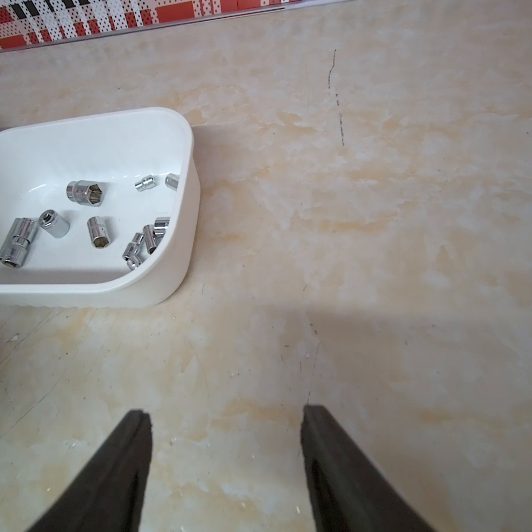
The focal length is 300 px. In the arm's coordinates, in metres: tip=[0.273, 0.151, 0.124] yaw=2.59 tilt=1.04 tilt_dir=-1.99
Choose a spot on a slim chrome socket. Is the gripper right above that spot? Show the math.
Slim chrome socket: pixel (22, 231)
Where the gripper would land: (263, 447)
Error right in the picture ≈ -0.236 m
Error up in the picture ≈ 0.180 m
Picture right, in the arm's axes = (cos(yaw), sin(yaw)) = (cos(2.59), sin(2.59)) = (-0.852, 0.524)
Picture up, in the arm's axes = (-sin(yaw), cos(yaw)) = (-0.524, -0.852)
Move = error right · picture right + error up · picture up = -0.236 · (-0.852, 0.524) + 0.180 · (-0.524, -0.852) = (0.107, -0.277) m
Target = tip + move = (0.273, 0.151) + (0.107, -0.277) = (0.380, -0.126) m
Length of the move = √(0.107² + (-0.277)²) = 0.297 m
Lined up (within 0.02 m)? 0.297 ≥ 0.02, so no
